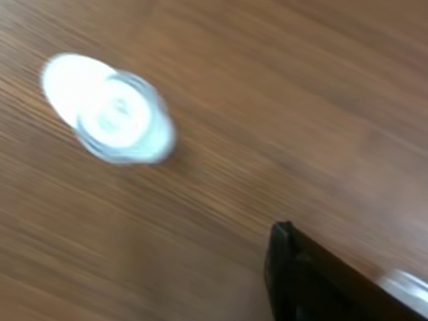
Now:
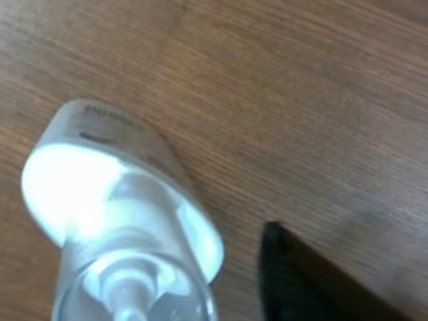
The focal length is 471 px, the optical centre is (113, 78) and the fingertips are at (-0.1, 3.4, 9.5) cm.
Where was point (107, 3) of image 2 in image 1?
out of view
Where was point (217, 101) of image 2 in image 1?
[174, 71]
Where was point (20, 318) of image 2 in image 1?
[20, 236]
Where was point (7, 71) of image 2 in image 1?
[21, 39]
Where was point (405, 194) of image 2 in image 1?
[311, 151]
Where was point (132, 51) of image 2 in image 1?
[114, 30]
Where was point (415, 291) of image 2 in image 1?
[318, 226]
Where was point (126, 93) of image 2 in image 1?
[108, 61]
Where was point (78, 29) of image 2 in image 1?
[76, 12]
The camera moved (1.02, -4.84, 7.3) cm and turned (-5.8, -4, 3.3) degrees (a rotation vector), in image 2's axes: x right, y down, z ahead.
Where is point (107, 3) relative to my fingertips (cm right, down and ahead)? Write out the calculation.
In image 1: out of view, so can't triangulate
Depth: about 22.1 cm
Right of the camera = (x - centre x) * depth / focal length = (107 - 113) * 22.1 / 471 = -0.3 cm
Down from the camera = (y - centre y) * depth / focal length = (3 - 78) * 22.1 / 471 = -3.5 cm
From the fingertips = (right, down, depth) - fingertips = (-0.3, -3.5, 22.1) - (-0.1, 3.4, 9.5) = (-0.2, -6.9, 12.6) cm
Is that point where the fingertips would close? no
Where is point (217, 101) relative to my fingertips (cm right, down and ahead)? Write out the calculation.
In image 1: (174, 71)
Lens distortion: small
Without the rotation = (174, 71) rotated by (5.8, 4, -3.3) degrees = (206, 18)
Parallax in y = 18 - 101 = -83 px
Pixels from centre = 18 - 78 = -60 px
Depth = (focal length * move down - pixels from centre * move ahead) / parallax = (471 * (-4.84) - (-60) * 7.3) / (-83) = (-2279.64 - (-438)) / (-83) = -1841.64 / (-83) = 22.2 cm
Right of the camera = (x - centre x) * depth / focal length = (217 - 113) * 22.2 / 471 = 4.9 cm
Down from the camera = (y - centre y) * depth / focal length = (101 - 78) * 22.2 / 471 = 1.1 cm
From the fingertips = (right, down, depth) - fingertips = (4.9, 1.1, 22.2) - (-0.1, 3.4, 9.5) = (5.0, -2.3, 12.7) cm
Is that point where the fingertips would close? no
